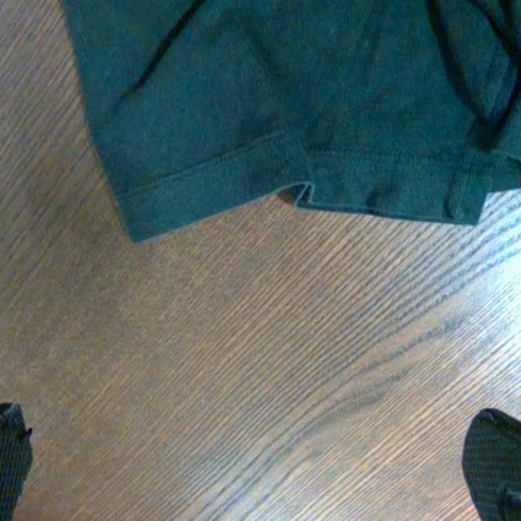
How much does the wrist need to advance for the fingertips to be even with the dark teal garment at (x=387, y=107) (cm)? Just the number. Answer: 13.4
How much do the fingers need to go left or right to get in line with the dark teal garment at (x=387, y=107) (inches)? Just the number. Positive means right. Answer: 2.3
